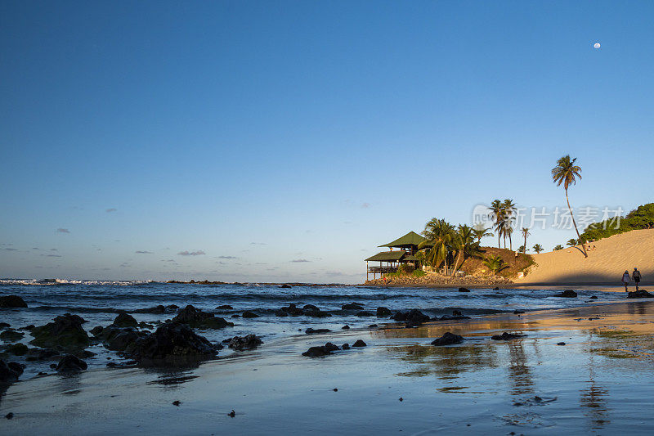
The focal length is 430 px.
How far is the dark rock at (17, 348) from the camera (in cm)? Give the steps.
Edges: (6, 349), (28, 349)
Physical size ≈ 42.4 cm
Size in pixels = 28 - 6 = 22 px
Depth = focal length · physical size / size in pixels = 430 · 42.4 / 22 = 828.7 cm
